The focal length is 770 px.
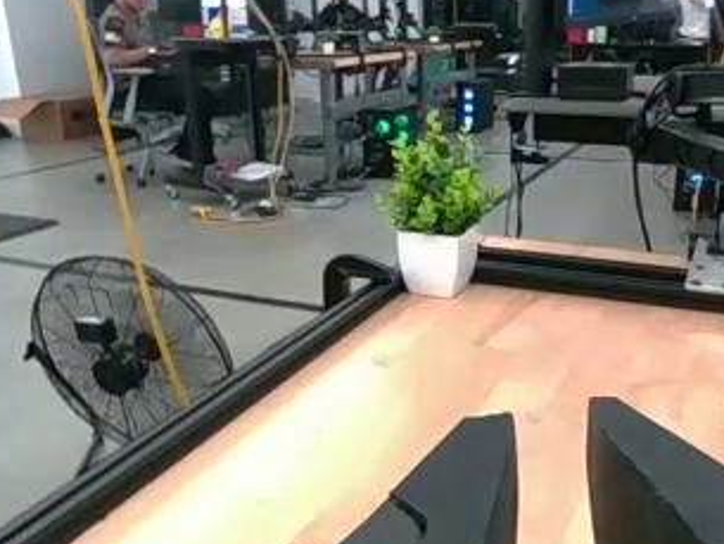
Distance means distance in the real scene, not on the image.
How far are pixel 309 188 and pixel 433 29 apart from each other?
1.603 meters

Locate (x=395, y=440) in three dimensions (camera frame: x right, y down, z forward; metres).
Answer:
(0.024, 0.116, 0.528)

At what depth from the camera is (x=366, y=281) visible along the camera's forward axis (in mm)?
807

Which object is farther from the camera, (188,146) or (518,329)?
(188,146)

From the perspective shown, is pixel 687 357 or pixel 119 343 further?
pixel 119 343

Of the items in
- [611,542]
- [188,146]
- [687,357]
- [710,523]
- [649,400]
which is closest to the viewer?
[710,523]

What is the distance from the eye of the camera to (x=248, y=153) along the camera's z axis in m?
5.240

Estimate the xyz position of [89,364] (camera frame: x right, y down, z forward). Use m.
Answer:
(-0.664, 0.230, 2.002)

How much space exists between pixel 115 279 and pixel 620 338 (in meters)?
1.448

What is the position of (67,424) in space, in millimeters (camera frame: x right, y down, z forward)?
(-844, 444, 2361)

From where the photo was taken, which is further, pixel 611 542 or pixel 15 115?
pixel 15 115

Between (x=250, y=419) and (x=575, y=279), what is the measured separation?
389 millimetres

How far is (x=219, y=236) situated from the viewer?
413.9cm

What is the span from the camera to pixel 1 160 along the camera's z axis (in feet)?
19.539

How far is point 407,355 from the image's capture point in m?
0.661

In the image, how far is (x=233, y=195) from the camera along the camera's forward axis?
474.2 centimetres

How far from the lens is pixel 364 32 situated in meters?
5.374

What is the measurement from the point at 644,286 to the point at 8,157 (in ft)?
19.864

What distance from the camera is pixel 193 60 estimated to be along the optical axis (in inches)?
186.40

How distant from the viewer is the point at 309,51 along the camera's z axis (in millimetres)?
4897

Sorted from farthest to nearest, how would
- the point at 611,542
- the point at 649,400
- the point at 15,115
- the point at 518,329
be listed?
the point at 15,115
the point at 518,329
the point at 649,400
the point at 611,542

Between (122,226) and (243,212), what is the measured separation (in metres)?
0.659

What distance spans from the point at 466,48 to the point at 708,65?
4.842 metres
